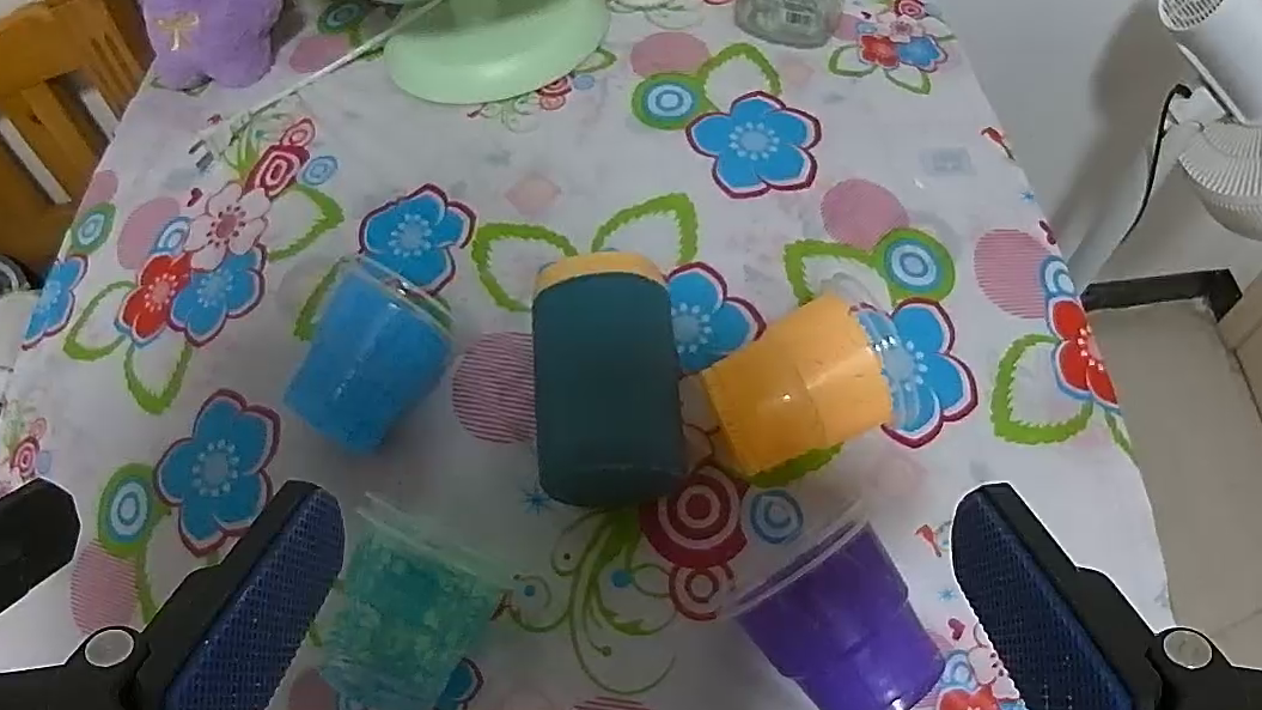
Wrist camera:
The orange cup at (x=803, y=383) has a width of 7.3 cm.
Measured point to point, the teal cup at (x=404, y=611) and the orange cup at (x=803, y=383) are 18.4 cm apart.
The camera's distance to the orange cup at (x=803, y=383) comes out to 30.0 cm.
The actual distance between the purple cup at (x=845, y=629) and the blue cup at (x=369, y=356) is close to 23.5 cm.
